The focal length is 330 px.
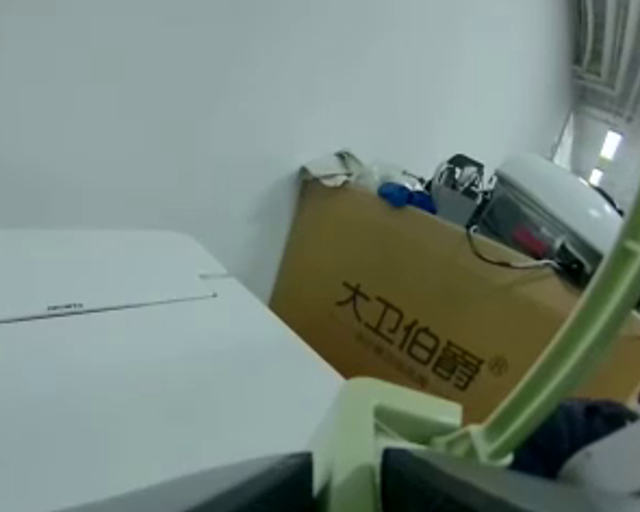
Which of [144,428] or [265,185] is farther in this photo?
[265,185]

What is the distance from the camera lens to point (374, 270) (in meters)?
0.675

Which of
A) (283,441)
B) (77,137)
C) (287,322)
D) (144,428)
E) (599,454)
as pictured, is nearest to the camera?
(599,454)

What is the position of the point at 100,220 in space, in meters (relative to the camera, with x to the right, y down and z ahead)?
(-0.374, -0.067, 0.510)

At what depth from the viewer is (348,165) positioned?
792mm

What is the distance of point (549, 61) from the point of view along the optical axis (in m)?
1.876

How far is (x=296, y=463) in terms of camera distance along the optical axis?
0.293 feet

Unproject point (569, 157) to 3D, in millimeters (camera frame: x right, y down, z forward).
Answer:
(3273, -1395, 3638)

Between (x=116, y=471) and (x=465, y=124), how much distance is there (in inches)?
60.26

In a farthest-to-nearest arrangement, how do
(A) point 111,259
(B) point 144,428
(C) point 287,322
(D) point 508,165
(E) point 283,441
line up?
(C) point 287,322, (D) point 508,165, (A) point 111,259, (E) point 283,441, (B) point 144,428

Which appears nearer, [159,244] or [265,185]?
[159,244]

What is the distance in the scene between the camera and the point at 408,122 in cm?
101.4

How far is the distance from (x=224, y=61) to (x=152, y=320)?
482 mm

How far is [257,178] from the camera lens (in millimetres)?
711

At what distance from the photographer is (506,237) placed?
63.6 centimetres

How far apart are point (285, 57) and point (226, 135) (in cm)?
20.3

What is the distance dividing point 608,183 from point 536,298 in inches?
187.20

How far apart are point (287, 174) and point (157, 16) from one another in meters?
0.419

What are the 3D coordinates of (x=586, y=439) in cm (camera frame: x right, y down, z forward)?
(10.7, 7.2, 9.5)

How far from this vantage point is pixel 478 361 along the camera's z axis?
527 millimetres

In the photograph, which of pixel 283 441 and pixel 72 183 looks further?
pixel 72 183

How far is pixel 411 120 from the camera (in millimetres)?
1018

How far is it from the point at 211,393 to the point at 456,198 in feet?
1.852
